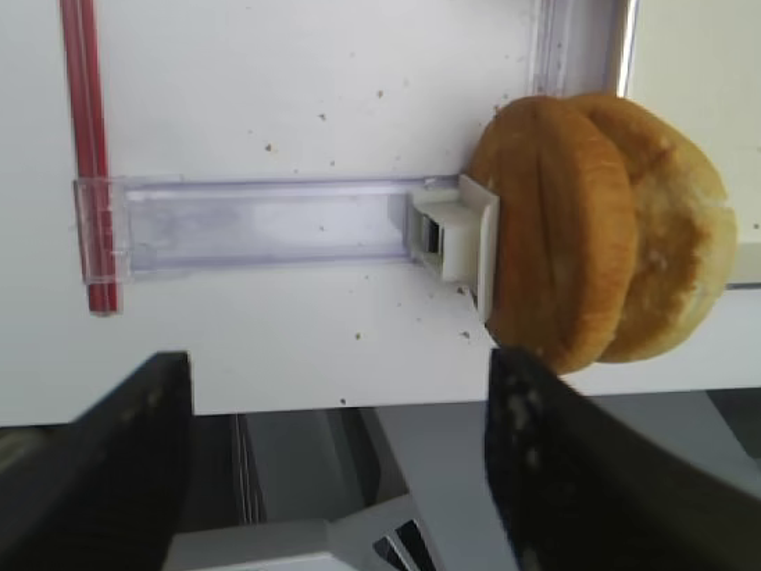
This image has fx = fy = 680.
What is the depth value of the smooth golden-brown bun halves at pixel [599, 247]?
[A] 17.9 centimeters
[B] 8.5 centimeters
[A] 17.9 centimeters
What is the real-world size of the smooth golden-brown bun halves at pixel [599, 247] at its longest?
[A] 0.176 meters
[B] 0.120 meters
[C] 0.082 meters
[C] 0.082 meters
